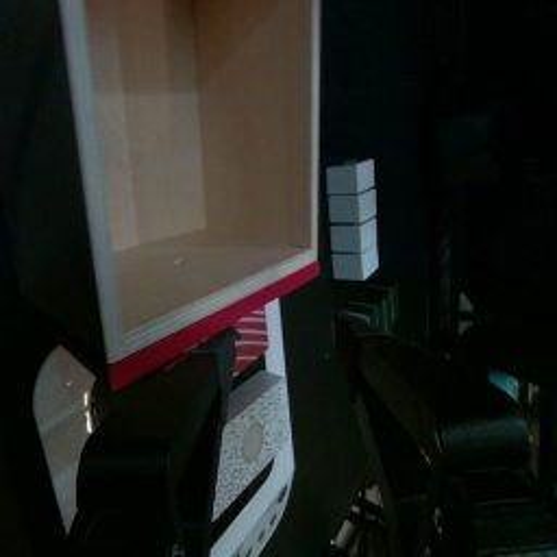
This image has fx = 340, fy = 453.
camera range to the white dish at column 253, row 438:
16.0 centimetres
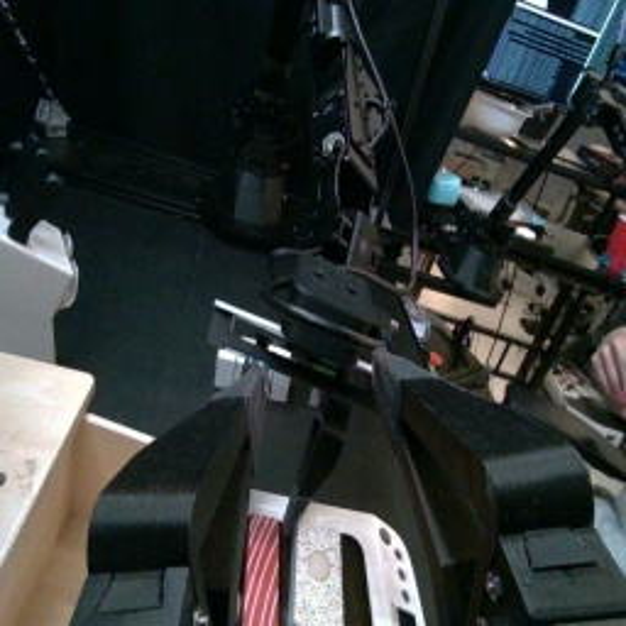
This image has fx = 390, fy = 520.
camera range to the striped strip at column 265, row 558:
23.7 centimetres
